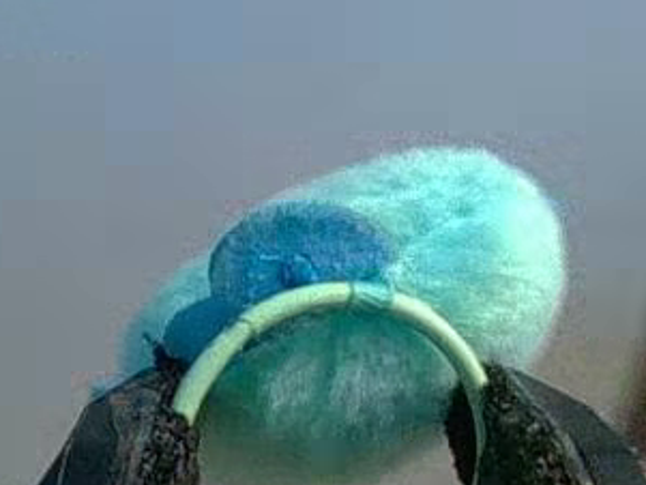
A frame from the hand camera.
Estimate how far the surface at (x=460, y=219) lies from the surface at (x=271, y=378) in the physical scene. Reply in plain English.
About 3 cm.
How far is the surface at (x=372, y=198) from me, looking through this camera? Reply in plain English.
Estimated at 12 cm.
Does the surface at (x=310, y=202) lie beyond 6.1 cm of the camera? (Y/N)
Y
